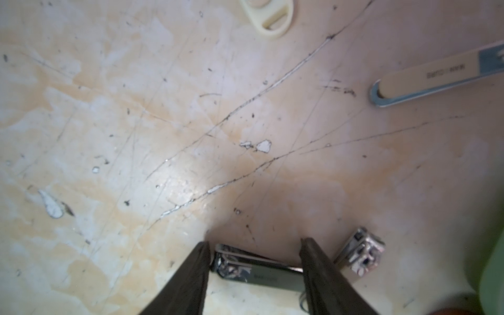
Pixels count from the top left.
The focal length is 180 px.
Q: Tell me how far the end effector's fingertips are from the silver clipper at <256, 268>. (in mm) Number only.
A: 6
